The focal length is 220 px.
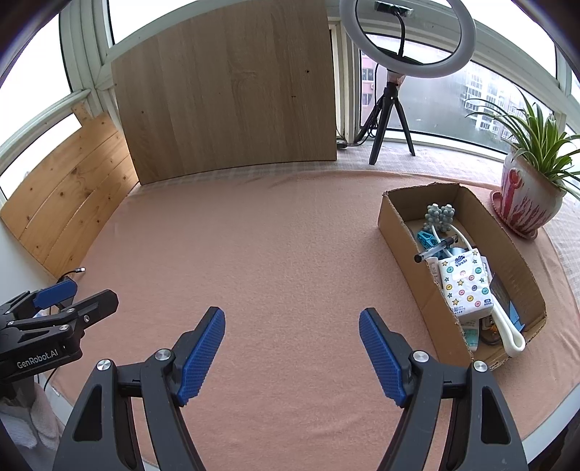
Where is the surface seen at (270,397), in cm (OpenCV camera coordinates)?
(-2.2, 15.3, 19.9)

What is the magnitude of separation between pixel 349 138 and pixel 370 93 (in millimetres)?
148

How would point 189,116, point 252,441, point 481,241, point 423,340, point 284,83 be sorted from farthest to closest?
point 189,116 → point 284,83 → point 481,241 → point 423,340 → point 252,441

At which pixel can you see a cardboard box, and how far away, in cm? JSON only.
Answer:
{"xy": [406, 239], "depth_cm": 24.3}

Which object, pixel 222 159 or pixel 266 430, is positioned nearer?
pixel 266 430

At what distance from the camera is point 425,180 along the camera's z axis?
39.9 cm

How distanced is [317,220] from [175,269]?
239mm

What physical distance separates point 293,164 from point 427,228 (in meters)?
0.315

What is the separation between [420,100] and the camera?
44.6 cm

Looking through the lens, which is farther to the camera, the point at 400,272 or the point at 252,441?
the point at 400,272

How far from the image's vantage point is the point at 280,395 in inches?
7.86

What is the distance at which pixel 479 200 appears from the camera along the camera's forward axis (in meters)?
0.257

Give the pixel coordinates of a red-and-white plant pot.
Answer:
[525,202]

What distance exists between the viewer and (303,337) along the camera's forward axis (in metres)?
0.239

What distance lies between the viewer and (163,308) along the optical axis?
0.279 metres

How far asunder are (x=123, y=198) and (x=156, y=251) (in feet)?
1.091

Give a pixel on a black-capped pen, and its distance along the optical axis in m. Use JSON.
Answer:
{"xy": [436, 249], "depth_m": 0.217}

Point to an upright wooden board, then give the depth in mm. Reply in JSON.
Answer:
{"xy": [228, 101], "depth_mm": 396}

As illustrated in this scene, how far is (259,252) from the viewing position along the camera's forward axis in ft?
1.062

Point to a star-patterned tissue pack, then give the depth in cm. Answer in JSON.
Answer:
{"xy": [466, 286], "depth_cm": 18.0}

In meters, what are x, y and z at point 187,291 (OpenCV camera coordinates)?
(-0.149, 0.058, 0.293)

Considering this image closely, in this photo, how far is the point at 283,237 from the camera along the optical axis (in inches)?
13.27

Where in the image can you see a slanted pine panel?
(73, 202)
